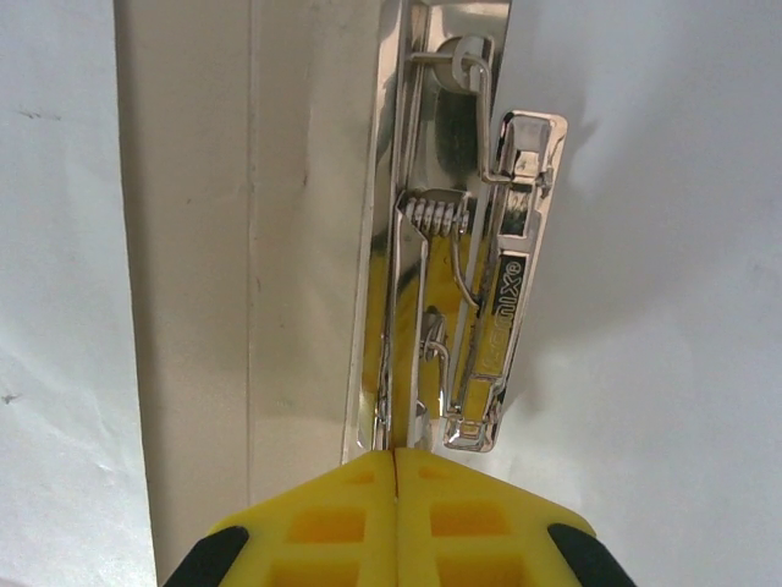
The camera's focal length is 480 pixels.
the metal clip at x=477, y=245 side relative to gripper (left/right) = right
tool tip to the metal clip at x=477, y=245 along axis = 10 millimeters
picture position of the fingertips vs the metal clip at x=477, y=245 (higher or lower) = lower
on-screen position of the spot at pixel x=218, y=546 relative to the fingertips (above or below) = below
